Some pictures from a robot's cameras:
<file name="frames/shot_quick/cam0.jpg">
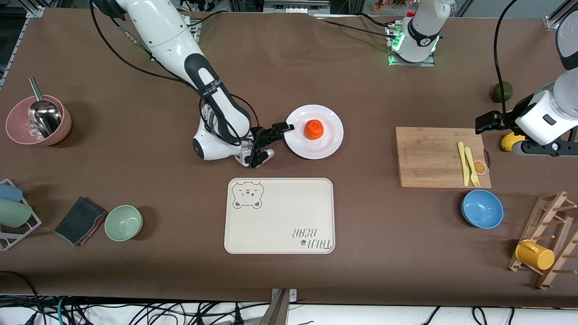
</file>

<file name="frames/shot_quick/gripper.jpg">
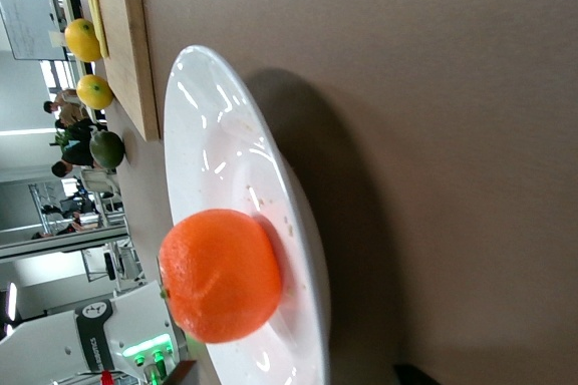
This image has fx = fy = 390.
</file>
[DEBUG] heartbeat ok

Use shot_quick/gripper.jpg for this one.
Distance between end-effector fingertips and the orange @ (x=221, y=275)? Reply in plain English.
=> It's 0.058 metres.
